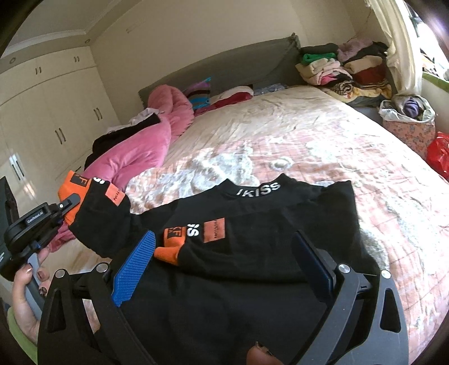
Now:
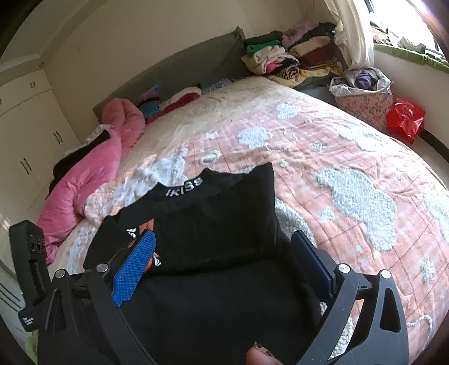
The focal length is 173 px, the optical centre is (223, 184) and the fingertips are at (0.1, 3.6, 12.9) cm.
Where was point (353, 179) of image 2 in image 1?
[413, 209]
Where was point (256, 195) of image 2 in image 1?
[342, 212]
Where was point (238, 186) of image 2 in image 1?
[320, 198]
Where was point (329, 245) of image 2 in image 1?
[398, 265]
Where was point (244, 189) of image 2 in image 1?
[327, 203]
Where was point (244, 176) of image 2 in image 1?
[323, 189]
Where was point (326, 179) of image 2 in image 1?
[393, 206]
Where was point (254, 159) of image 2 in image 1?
[329, 173]
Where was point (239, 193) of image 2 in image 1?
[323, 206]
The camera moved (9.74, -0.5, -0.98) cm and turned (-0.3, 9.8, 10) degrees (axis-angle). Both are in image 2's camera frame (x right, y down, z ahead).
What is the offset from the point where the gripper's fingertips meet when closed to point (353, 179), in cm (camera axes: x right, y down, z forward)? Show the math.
Same point in image 1: (413, 209)
Lens distortion: too large to triangulate
Depth by eye ≈ 21.7 cm
Right of the camera ≈ 20.7 cm
Down from the camera ≈ -0.7 cm
From the fingertips = (right, down, depth) − fingertips = (20.7, -0.7, 21.7) − (0.1, 3.6, 12.9) = (20.6, -4.3, 8.8) cm
If I closed now, would that point be between the fingertips? no
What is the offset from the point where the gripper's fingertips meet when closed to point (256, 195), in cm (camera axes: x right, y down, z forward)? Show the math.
Same point in image 1: (342, 212)
Lens distortion: too large to triangulate
Depth by eye ≈ 25.5 cm
Right of the camera ≈ 5.0 cm
Down from the camera ≈ 1.7 cm
From the fingertips = (right, down, depth) − fingertips = (5.0, 1.7, 25.5) − (0.1, 3.6, 12.9) = (4.9, -1.9, 12.6) cm
If I closed now, would that point be between the fingertips? no
